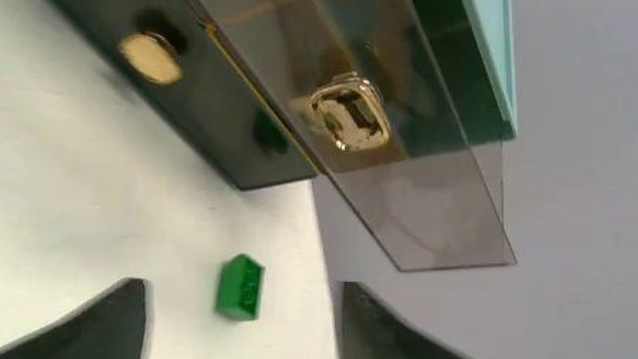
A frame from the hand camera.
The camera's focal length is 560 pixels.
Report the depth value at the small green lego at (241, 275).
45.8 cm.
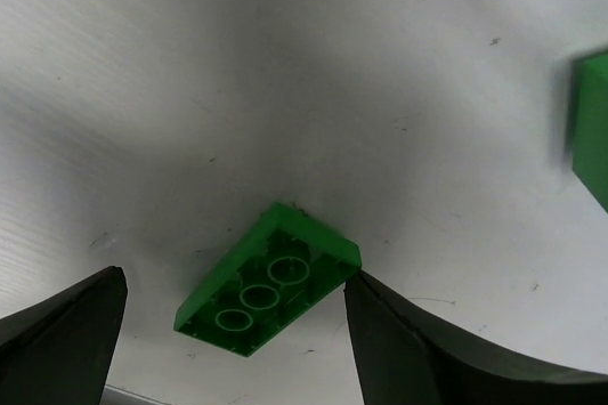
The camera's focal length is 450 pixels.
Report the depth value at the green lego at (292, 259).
13.7 cm.
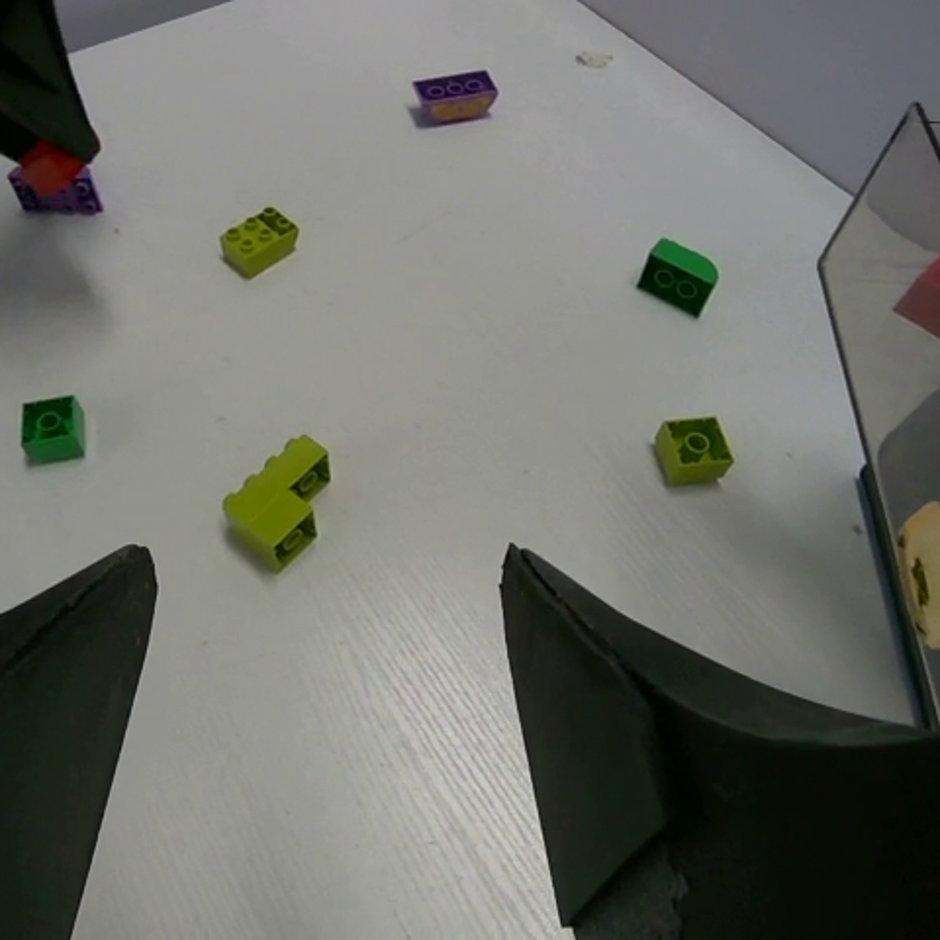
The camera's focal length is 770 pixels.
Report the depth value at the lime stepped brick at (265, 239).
53.4 cm.
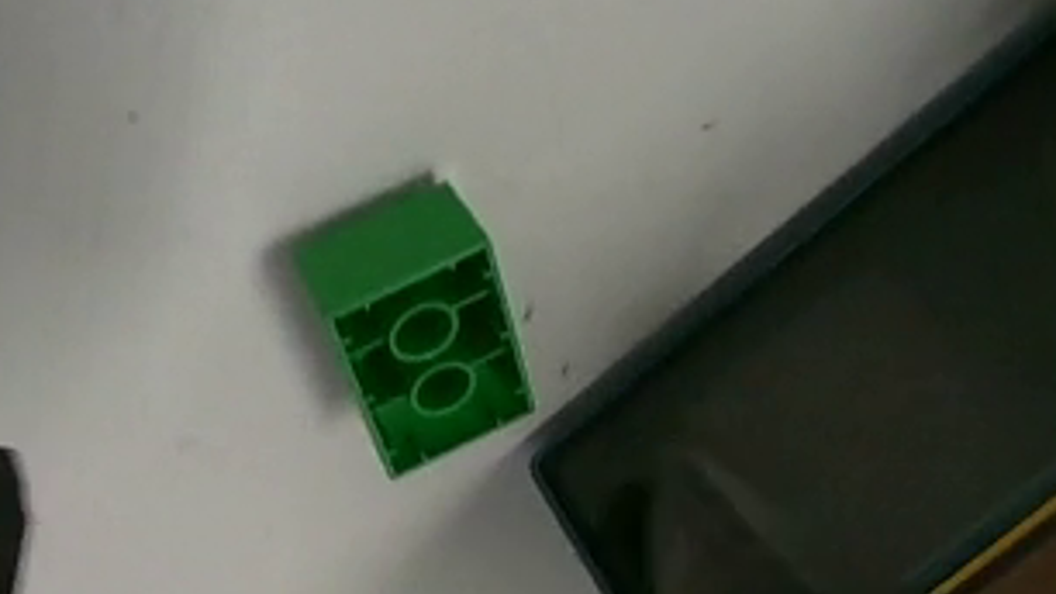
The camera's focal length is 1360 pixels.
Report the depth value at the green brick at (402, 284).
23.0 cm.
